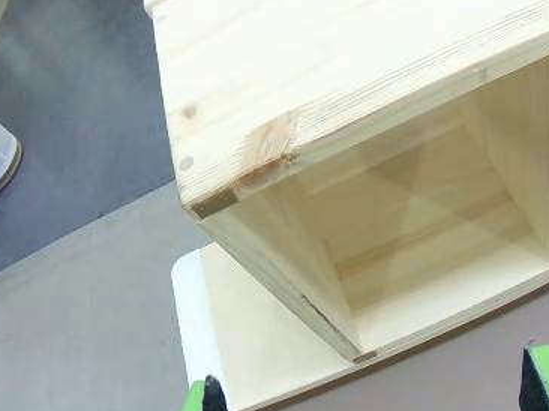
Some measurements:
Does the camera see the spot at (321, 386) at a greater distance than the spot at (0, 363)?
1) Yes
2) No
2) No
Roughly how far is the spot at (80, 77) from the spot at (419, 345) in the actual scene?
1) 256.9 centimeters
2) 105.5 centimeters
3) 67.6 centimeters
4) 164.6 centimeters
1) 256.9 centimeters
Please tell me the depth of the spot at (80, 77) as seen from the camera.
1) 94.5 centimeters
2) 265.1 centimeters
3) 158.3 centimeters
2) 265.1 centimeters
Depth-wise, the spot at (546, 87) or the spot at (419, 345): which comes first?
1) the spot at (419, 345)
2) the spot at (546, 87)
2) the spot at (546, 87)
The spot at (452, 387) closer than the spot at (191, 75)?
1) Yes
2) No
2) No
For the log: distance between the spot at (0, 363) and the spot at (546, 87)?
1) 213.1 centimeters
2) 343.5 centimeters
1) 213.1 centimeters
